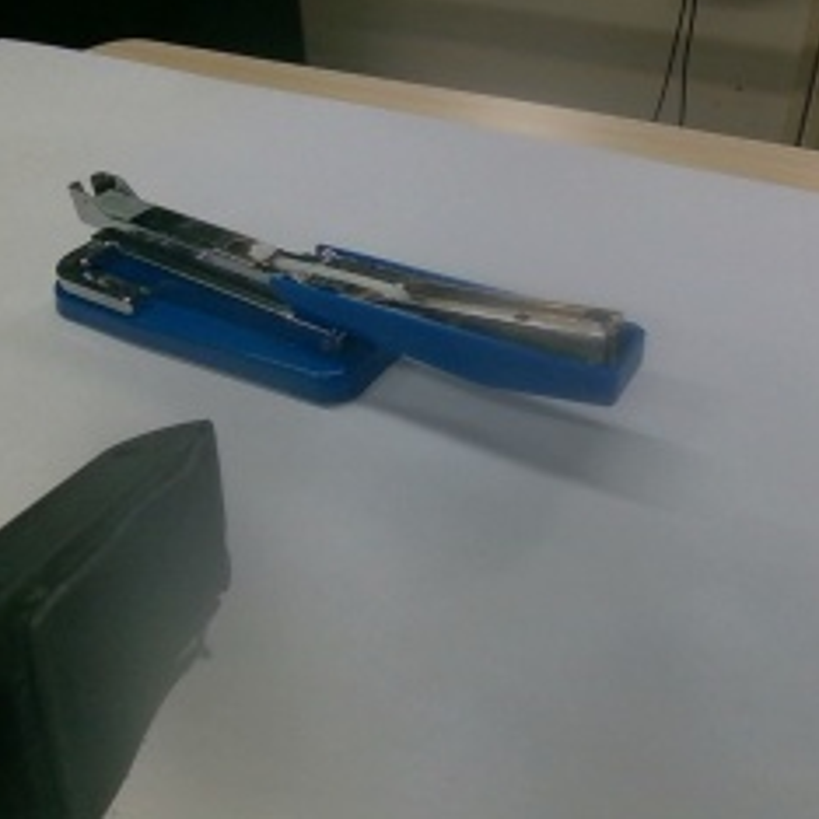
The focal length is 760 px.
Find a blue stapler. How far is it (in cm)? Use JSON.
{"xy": [295, 320], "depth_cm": 23.7}
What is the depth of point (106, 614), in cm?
6.6
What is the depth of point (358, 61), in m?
1.61
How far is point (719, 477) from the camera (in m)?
0.21
